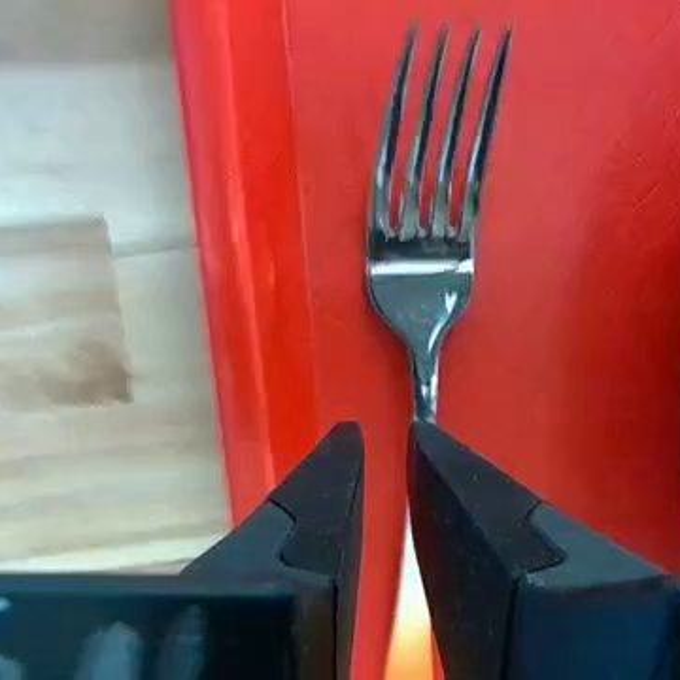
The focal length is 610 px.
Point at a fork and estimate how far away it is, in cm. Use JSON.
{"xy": [420, 254], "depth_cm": 14.2}
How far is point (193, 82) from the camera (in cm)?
11.8
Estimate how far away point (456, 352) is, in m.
0.15
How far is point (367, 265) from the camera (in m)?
0.14
